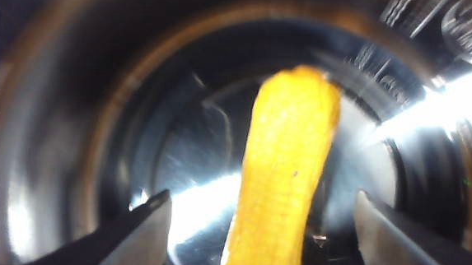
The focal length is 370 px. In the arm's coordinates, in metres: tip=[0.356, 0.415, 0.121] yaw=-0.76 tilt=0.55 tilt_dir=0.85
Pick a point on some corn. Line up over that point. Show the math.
Corn: at (282, 193)
Going straight down, the gripper lands at: (264, 198)
Gap right in the image ≈ 0.007 m
Gap up in the image ≈ 0.001 m
Image right, in the arm's axes = (cos(yaw), sin(yaw)) = (cos(-0.76), sin(-0.76)) = (0.725, -0.689)
Image up, in the arm's axes = (-sin(yaw), cos(yaw)) = (0.689, 0.725)
Move = gap right * image right + gap up * image up = 0.007 * (0.725, -0.689) + 0.001 * (0.689, 0.725) = (0.006, -0.004) m
Target = tip + move = (0.356, 0.415) + (0.006, -0.004) = (0.362, 0.411) m
Distance to move = sqrt(0.006^2 + (-0.004)^2) = 0.007 m
Lined up to begin with (within 0.02 m)? 0.007 < 0.02, so yes
